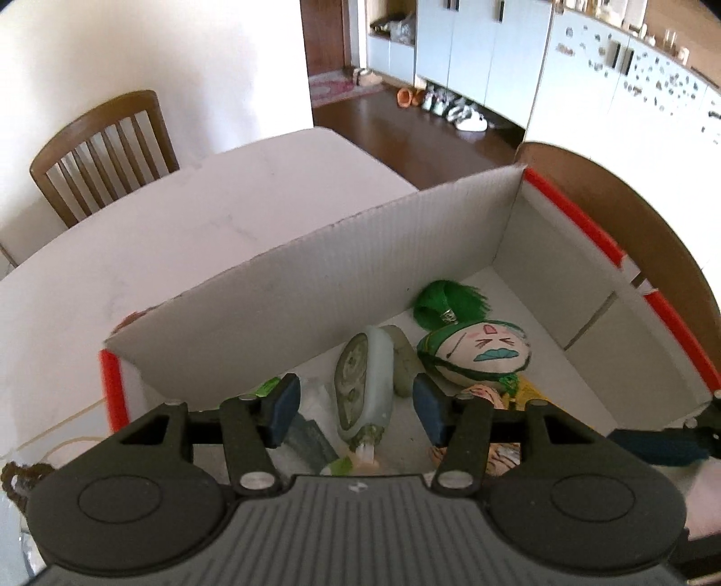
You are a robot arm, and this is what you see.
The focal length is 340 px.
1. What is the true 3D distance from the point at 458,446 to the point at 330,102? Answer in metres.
2.53 metres
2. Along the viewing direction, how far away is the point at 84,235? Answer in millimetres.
337 millimetres
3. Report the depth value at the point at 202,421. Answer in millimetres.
90 millimetres
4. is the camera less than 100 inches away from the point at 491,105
yes
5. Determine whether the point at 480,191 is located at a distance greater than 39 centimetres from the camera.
no
